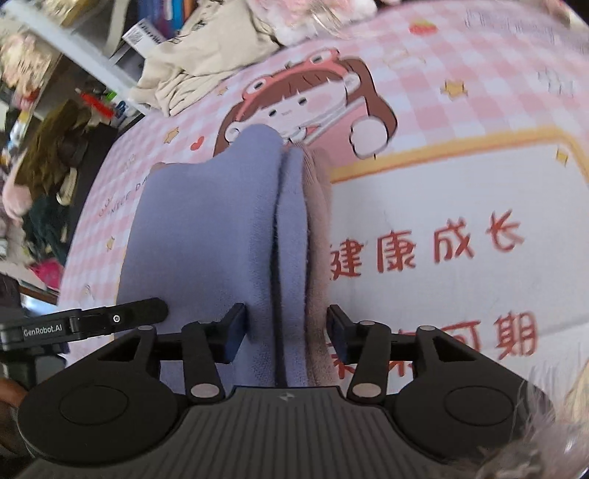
Which is at less depth: pixel (x=289, y=23) or pixel (x=225, y=95)?
Answer: Pixel (x=289, y=23).
Pixel (x=497, y=244) closer than pixel (x=392, y=121)? Return a boolean.
Answer: True
Quick one: pixel (x=297, y=18) nearer the lens than pixel (x=372, y=315)? Return a boolean.
Answer: False
Pixel (x=345, y=270) is how far from the camera? Report lengths in meters.
Answer: 0.176 meters.
